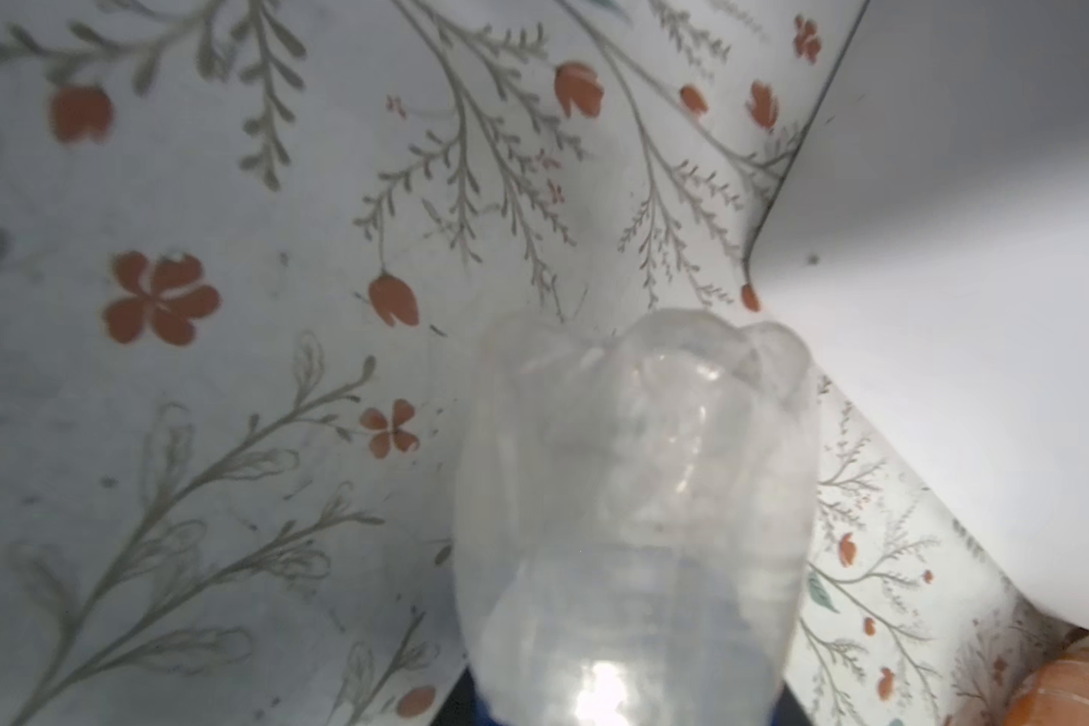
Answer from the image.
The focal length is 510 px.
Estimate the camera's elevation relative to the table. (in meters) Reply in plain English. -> The camera is 0.121 m above the table.
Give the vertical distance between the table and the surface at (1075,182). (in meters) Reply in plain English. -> Measured up from the table, the surface at (1075,182) is at 0.088 m.
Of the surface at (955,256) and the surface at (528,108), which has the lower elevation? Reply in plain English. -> The one that's lower is the surface at (528,108).
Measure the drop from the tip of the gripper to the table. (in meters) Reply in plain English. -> The tool tip's height over the table is 0.038 m.
